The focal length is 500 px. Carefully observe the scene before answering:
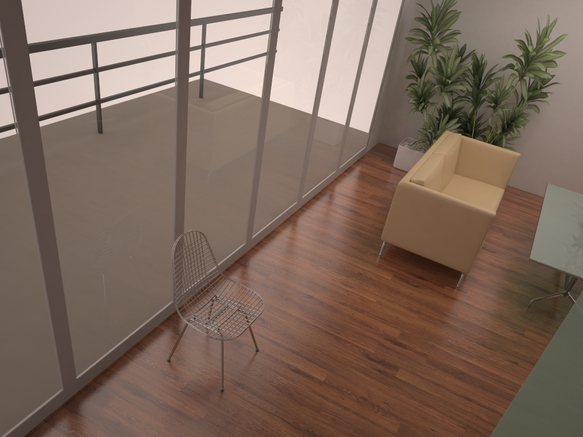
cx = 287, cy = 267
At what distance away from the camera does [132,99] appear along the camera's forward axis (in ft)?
8.39

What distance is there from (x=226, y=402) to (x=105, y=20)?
2254 mm

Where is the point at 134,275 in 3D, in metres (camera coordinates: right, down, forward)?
(-0.97, 0.05, 3.18)

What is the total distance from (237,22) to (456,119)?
12.6ft

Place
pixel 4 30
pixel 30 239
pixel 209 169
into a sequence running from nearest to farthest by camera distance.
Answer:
pixel 4 30 < pixel 30 239 < pixel 209 169

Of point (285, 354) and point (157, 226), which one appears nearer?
point (157, 226)

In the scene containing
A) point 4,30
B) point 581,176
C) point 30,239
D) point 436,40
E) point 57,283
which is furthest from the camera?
point 581,176

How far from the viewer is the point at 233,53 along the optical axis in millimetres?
3185

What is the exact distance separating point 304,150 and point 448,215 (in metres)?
1.51

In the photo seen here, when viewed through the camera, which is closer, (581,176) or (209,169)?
(209,169)

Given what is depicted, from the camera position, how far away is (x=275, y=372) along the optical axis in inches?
138

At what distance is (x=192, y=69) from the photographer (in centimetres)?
289

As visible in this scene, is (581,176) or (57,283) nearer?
(57,283)

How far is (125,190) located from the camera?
9.15 feet

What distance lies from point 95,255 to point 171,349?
1.03 meters

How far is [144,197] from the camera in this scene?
297cm

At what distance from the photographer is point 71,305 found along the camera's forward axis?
2.76 m

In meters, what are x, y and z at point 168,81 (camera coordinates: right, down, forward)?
(-0.65, -1.02, 2.75)

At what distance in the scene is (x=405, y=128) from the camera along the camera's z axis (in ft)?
23.3

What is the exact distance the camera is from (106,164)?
2576 mm

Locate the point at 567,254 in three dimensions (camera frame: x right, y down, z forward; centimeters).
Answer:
(242, -11, 435)

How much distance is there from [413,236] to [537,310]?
1.30 metres

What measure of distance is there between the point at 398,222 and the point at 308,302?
1.21 m
